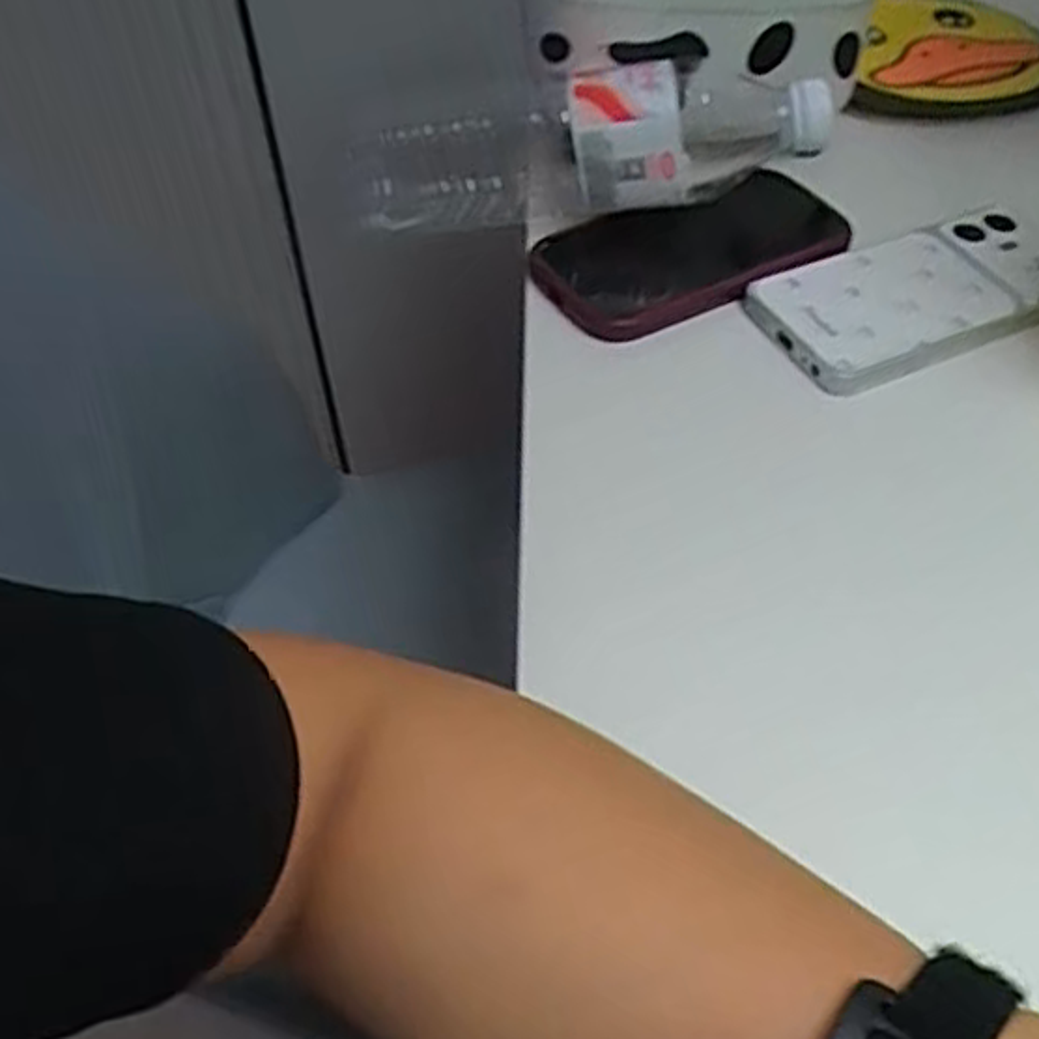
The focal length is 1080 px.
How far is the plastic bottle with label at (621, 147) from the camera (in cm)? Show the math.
Endpoints: (352, 177), (835, 110)
Real size ≈ 23.9 cm
Size in the image = sqrt((835 - 352)^2 + (177 - 110)^2) = 488 px
Depth = focal length * real size / size in the image = 1080 * 23.9 / 488 = 52.9 cm
